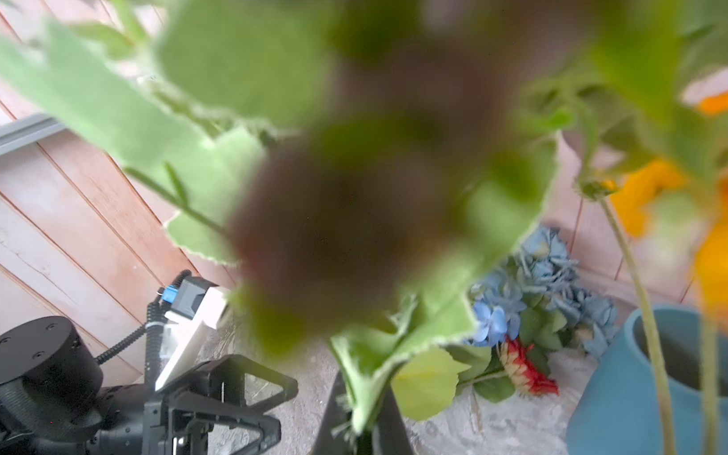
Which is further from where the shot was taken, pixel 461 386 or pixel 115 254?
pixel 115 254

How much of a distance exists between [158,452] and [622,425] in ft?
1.159

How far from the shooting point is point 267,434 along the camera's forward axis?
22.8 cm

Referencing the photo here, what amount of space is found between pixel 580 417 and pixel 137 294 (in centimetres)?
74.0

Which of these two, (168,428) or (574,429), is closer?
(168,428)

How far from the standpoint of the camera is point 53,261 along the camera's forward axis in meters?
0.494

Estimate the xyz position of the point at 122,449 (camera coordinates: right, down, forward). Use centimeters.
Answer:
(-19.4, 16.8, 24.1)

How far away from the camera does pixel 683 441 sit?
0.217 m

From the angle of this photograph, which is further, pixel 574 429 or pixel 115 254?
pixel 115 254

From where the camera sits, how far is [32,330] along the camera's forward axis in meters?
0.229

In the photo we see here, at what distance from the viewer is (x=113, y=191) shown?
1.712ft

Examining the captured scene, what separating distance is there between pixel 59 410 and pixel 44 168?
417 millimetres

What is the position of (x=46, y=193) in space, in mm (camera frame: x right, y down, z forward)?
(-510, -51, 463)

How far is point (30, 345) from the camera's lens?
21.9 centimetres

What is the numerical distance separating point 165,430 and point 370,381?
0.753 ft

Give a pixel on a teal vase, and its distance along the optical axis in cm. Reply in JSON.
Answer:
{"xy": [634, 405], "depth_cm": 23.4}

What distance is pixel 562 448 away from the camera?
1.198 ft

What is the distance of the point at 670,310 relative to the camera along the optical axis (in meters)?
0.236
